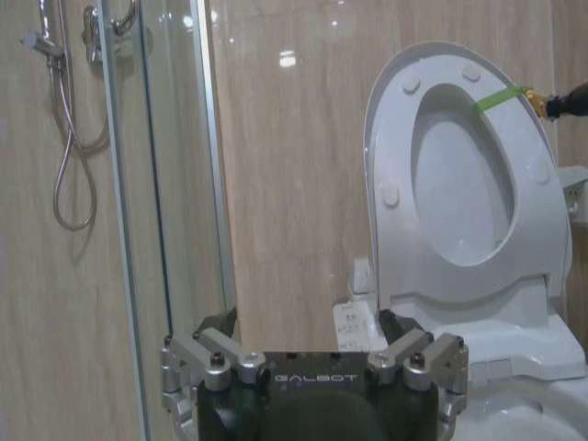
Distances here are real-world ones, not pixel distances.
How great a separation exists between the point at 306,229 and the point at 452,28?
26.84 inches

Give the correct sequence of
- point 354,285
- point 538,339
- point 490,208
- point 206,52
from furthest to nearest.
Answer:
point 206,52
point 354,285
point 490,208
point 538,339

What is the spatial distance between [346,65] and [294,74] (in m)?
0.17

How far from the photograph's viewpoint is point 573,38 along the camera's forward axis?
2.969 ft

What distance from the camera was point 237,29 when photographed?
3.245 feet

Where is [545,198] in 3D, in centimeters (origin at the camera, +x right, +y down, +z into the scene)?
(48.7, -3.4, 56.8)

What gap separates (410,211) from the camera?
1.943 ft

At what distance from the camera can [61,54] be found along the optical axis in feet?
3.17

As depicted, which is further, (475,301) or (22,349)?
(22,349)

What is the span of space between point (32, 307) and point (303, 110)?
103.1 cm

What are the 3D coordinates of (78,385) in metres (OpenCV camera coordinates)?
(-0.718, 0.407, 0.988)

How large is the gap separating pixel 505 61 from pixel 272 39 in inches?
29.72

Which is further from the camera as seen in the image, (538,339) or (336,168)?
(336,168)

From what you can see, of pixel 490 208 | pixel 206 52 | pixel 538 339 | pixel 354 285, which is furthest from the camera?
pixel 206 52

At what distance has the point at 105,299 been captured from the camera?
996 millimetres

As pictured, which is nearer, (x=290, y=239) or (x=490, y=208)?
(x=490, y=208)

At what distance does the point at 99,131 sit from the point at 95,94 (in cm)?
9.7

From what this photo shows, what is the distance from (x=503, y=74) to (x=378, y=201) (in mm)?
339

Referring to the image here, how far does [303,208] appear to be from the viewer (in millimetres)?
977

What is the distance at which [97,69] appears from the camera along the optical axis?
3.217 feet

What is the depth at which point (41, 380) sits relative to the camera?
990 mm

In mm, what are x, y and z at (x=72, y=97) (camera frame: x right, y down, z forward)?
(-748, -315, 1003)

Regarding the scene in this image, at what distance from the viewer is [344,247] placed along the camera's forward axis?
969 millimetres
